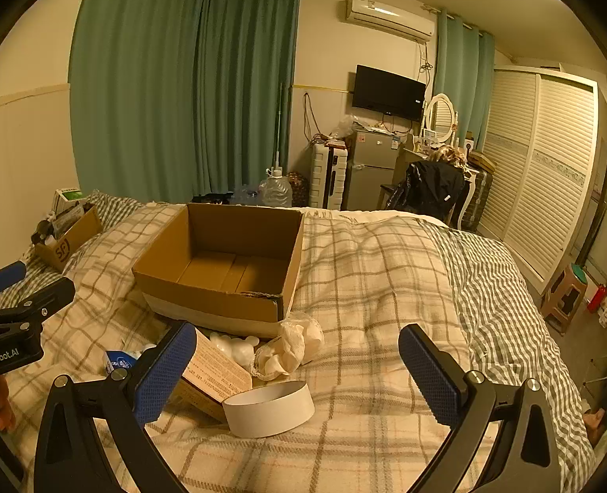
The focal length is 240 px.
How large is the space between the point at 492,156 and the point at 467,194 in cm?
69.4

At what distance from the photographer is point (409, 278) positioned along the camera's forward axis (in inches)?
14.80

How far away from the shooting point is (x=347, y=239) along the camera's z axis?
0.485 metres

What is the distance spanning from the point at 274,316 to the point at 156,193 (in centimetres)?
162.1

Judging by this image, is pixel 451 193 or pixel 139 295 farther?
pixel 451 193

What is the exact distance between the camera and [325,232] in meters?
0.537

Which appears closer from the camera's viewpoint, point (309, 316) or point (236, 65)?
point (309, 316)

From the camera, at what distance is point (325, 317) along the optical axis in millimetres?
350

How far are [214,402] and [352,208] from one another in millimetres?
2085

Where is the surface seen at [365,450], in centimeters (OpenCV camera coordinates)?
(4.9, 15.6, 13.3)

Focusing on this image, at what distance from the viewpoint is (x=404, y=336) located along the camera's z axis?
97 millimetres

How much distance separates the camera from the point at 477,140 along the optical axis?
208.4 centimetres

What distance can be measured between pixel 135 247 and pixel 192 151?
200.4 centimetres

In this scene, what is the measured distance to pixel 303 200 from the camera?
2.185 m

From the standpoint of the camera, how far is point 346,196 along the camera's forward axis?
2.105 meters

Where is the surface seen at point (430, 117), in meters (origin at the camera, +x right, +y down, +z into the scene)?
(1.294, -1.316, 1.982)

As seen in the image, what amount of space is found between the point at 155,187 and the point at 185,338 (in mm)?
1724

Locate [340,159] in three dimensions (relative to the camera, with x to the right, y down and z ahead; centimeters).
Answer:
(30.4, -70.3, 186.8)

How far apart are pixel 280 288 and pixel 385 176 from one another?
1904mm

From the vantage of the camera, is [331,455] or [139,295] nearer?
[331,455]

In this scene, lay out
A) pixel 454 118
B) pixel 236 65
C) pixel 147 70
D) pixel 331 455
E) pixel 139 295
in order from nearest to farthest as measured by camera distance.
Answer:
pixel 331 455
pixel 139 295
pixel 147 70
pixel 236 65
pixel 454 118

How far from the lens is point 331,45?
5.549ft

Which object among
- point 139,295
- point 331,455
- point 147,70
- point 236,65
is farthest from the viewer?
point 236,65
